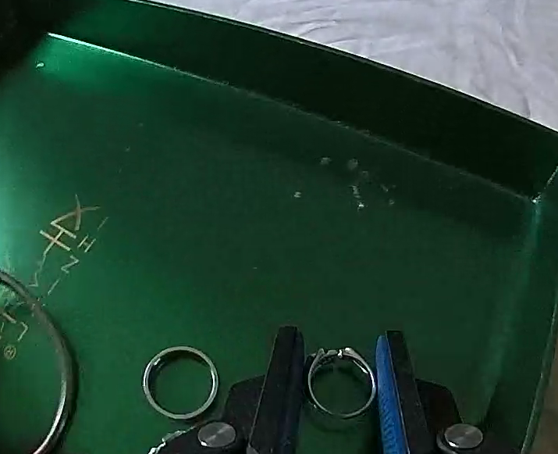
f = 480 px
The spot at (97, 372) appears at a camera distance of 126 millimeters.
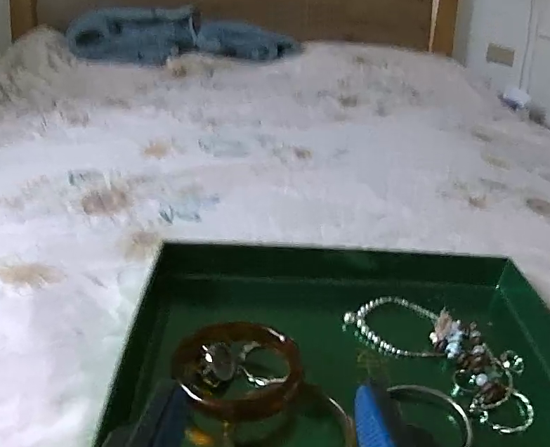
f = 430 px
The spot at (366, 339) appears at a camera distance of 288 millimeters.
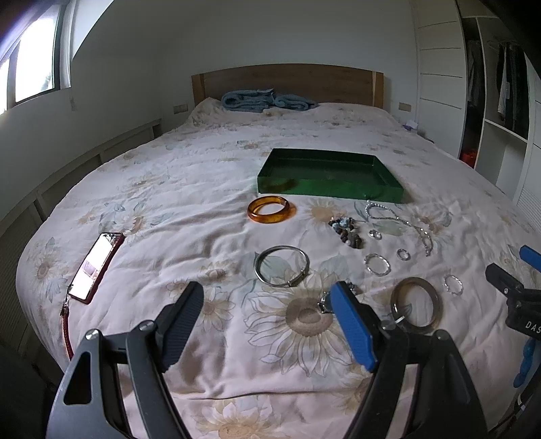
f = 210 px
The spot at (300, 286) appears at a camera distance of 240 millimeters.
